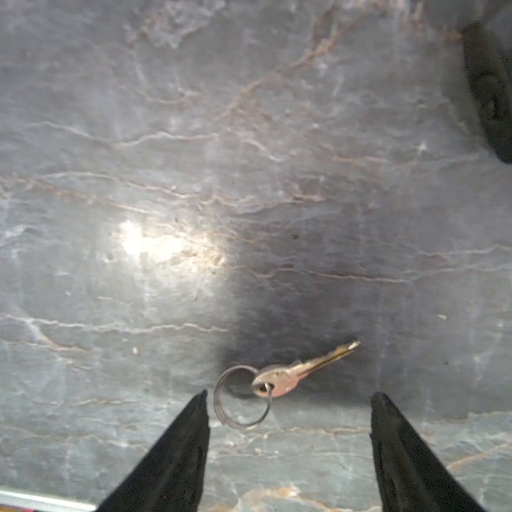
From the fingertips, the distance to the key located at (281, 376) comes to 0.011 m.
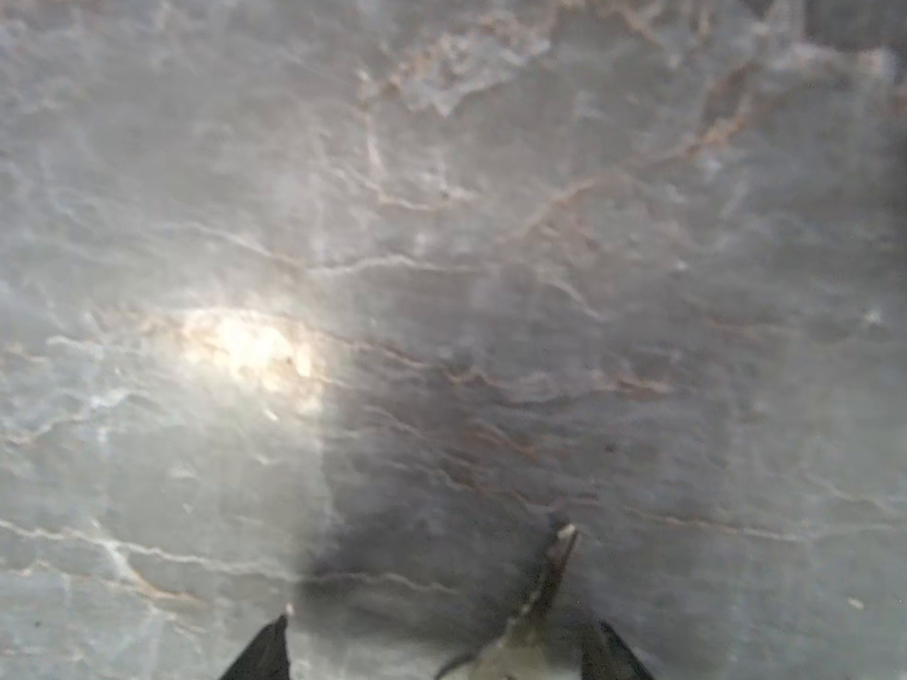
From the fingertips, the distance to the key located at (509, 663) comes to 0.019 m.
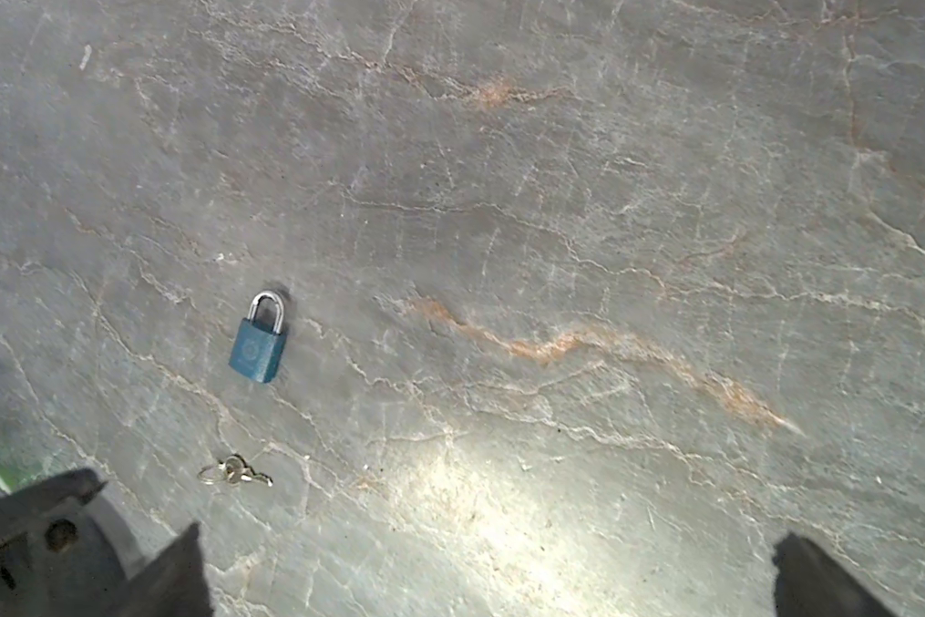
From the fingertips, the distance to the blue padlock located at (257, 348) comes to 0.250 m.
